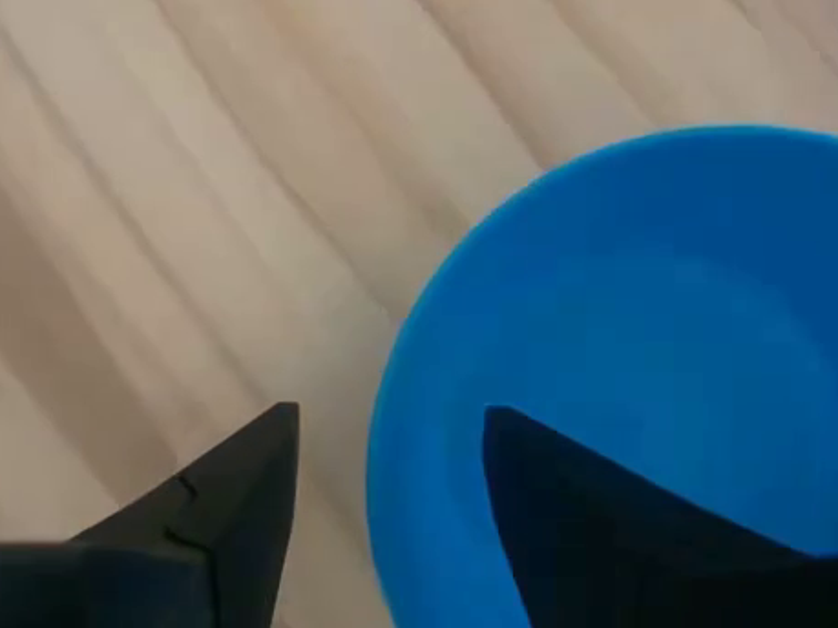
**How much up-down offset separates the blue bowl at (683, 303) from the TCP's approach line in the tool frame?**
About 1.1 cm up.

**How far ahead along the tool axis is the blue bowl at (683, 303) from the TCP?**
Looks like 3.8 cm.

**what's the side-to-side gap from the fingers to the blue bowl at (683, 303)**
Something like 7.0 cm to the right.

